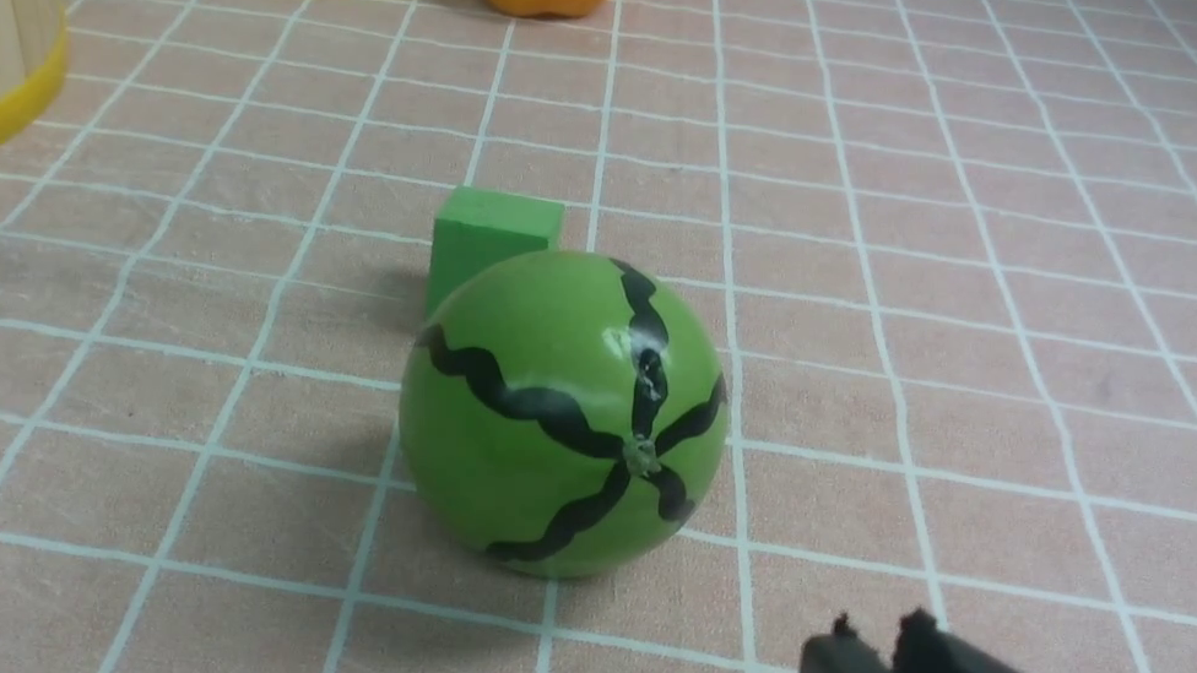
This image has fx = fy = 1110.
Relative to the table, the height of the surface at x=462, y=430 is 2 inches.
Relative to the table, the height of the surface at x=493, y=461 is 2 inches.
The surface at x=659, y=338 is 3 inches above the table.
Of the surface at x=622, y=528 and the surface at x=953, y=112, the surface at x=622, y=528 is higher.
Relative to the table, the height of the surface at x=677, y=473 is 2 inches.
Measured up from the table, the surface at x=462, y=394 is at 2 inches.
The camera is 9 inches above the table.
